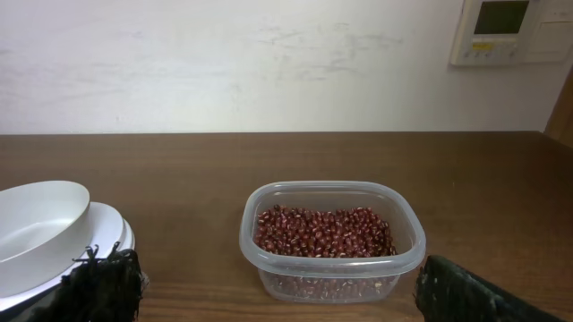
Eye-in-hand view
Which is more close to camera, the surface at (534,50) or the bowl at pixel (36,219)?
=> The bowl at pixel (36,219)
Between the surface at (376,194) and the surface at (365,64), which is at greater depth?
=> The surface at (365,64)
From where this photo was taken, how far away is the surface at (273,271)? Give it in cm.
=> About 22.6 cm
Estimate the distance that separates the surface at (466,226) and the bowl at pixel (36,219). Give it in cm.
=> About 49.8 cm
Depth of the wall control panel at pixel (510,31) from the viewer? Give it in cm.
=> About 52.4 cm
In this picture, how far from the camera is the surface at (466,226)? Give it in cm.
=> About 36.4 cm
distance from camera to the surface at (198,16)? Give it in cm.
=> About 52.8 cm
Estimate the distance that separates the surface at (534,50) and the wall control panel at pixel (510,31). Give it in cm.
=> About 6.5 cm
